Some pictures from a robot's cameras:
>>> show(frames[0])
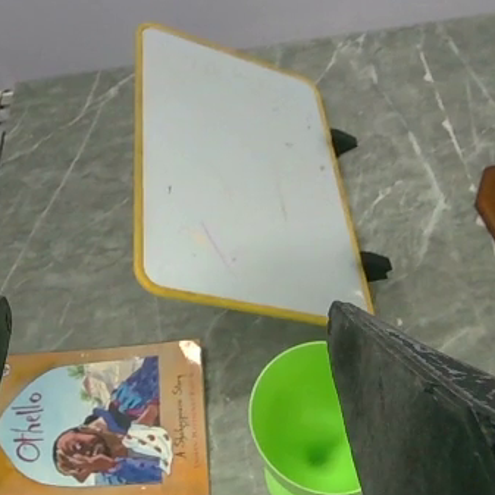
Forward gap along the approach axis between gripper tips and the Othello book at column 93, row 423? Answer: about 11.2 cm
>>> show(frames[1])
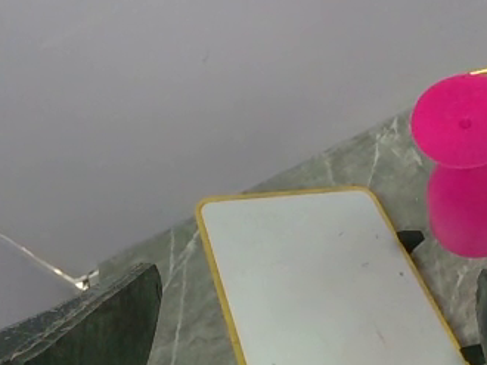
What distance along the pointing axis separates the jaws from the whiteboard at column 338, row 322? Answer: about 18.5 cm
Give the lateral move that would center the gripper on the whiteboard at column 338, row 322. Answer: right: 1.2 cm
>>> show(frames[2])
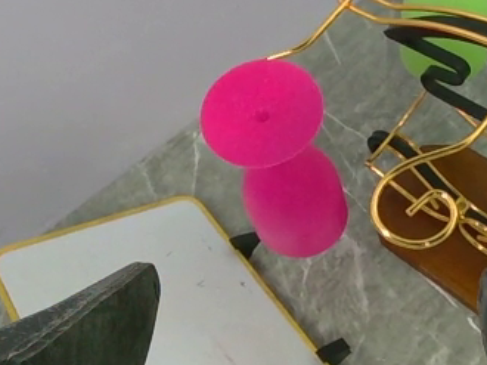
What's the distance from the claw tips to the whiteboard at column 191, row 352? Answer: about 37.3 cm
